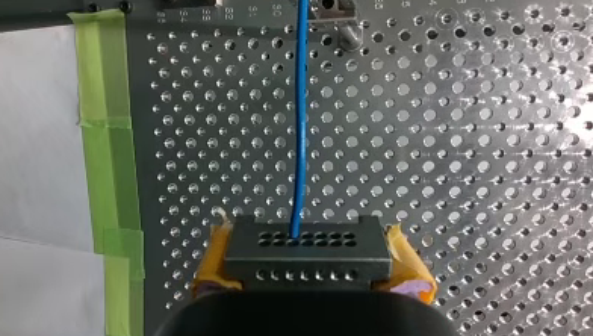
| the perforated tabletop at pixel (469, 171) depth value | 351 millimeters |
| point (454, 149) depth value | 351 millimeters |
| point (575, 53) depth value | 327 millimeters |
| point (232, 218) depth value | 399 millimeters |
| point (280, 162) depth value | 383 millimeters |
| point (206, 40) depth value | 382 millimeters |
